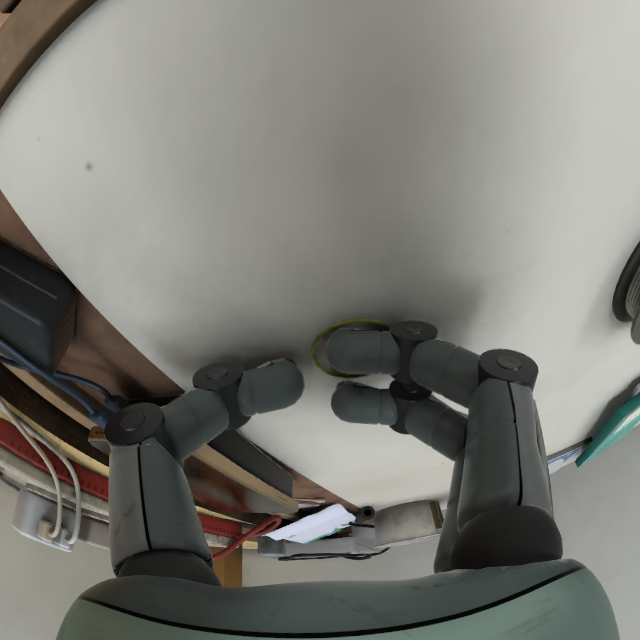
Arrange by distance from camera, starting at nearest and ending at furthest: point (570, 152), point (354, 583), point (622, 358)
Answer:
point (354, 583), point (570, 152), point (622, 358)

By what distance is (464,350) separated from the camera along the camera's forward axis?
0.265 feet

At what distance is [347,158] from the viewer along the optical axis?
68 millimetres

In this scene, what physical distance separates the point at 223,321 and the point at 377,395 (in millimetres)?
60

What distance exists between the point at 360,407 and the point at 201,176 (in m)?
0.089

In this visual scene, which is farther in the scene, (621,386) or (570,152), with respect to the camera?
(621,386)

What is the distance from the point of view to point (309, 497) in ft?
0.982

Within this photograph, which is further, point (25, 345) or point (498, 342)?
point (498, 342)

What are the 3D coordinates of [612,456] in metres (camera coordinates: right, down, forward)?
(0.724, 0.338, 0.465)

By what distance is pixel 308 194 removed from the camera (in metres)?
0.075

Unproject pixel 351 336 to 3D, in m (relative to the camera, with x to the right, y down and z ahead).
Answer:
(0.010, 0.005, 0.099)

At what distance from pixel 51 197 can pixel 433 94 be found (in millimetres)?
110

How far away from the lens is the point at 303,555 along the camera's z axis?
40.1 centimetres

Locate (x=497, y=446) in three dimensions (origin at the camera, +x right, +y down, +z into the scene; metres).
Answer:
(0.033, 0.023, 0.047)

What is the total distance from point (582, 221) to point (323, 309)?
0.334 feet

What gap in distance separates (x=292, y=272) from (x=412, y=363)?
46mm

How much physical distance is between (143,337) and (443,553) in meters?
0.121

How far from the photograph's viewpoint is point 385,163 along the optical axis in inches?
2.74

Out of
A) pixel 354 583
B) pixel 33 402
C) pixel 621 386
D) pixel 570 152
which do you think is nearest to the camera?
pixel 354 583

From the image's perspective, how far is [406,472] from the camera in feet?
0.806

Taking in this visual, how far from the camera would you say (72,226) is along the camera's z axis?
72 millimetres

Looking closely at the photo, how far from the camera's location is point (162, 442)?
0.074 metres
